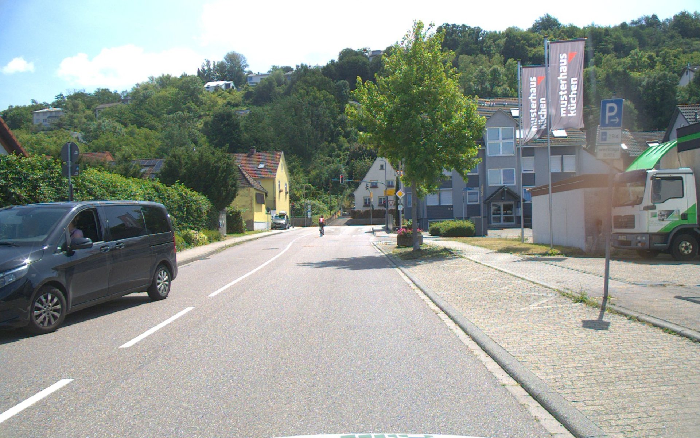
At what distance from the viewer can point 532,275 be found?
13105mm

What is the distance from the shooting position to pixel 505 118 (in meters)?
54.6

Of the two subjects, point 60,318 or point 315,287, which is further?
point 315,287

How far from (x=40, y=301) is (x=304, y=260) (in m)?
12.5

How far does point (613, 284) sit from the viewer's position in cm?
1085

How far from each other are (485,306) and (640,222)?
31.6 ft

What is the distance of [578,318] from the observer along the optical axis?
8124mm

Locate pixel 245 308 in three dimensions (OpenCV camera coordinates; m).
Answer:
(-1.85, 1.50, 9.88)

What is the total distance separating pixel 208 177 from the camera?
39632mm

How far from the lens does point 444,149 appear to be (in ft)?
73.1

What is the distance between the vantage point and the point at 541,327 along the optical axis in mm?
7697

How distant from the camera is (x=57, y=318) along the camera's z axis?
8262 millimetres

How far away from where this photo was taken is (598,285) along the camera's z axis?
35.8 ft

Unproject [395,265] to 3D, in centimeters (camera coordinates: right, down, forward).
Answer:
(122, 148, 1825)

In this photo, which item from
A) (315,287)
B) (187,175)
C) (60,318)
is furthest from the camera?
(187,175)

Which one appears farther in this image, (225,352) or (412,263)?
(412,263)

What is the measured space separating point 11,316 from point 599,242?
17.6 m

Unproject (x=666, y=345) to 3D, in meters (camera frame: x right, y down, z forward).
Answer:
(3.34, 1.33, 6.33)

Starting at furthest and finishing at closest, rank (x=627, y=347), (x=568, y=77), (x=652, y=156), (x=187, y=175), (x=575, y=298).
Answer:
(x=187, y=175) > (x=568, y=77) > (x=652, y=156) > (x=575, y=298) > (x=627, y=347)

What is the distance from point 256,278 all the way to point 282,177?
6390 cm

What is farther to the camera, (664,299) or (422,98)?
(422,98)

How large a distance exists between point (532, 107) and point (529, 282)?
531 inches

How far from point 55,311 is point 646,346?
7.64 m
